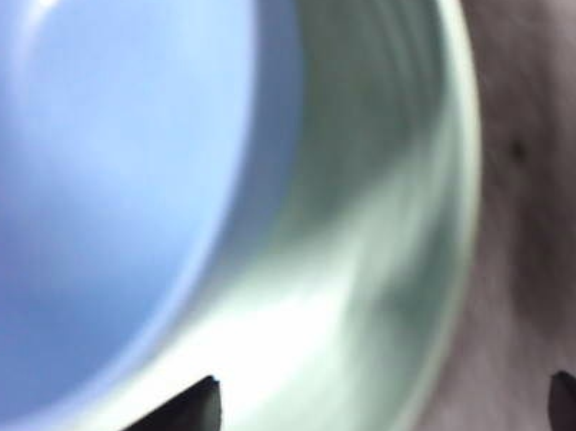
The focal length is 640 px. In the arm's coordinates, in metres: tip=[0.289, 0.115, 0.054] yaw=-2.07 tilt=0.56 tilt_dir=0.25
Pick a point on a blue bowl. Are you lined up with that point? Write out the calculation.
Blue bowl: pixel (109, 56)
Spot straight below the gripper: (394, 392)
Error right in the picture ≈ -0.085 m
Error up in the picture ≈ 0.078 m
Picture right, in the arm's axes = (cos(yaw), sin(yaw)) = (cos(-2.07), sin(-2.07)) = (-0.479, -0.878)
Picture up, in the arm's axes = (-sin(yaw), cos(yaw)) = (0.878, -0.479)
Move = error right × picture right + error up × picture up = -0.085 × (-0.479, -0.878) + 0.078 × (0.878, -0.479) = (0.109, 0.037) m
Goal = tip + move = (0.289, 0.115) + (0.109, 0.037) = (0.398, 0.152) m
Length of the move = √(0.109² + 0.037²) = 0.115 m
Lined up (within 0.02 m)? 0.115 ≥ 0.02, so no
